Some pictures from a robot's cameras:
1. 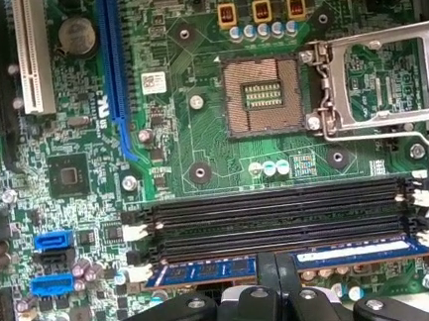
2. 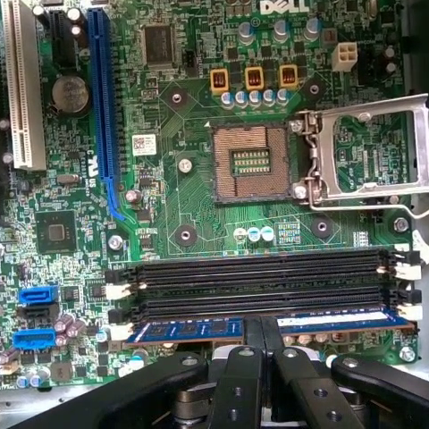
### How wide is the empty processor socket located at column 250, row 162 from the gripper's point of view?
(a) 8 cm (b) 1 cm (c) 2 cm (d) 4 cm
(d)

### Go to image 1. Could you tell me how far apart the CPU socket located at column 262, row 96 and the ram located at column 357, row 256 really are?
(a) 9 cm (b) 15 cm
(a)

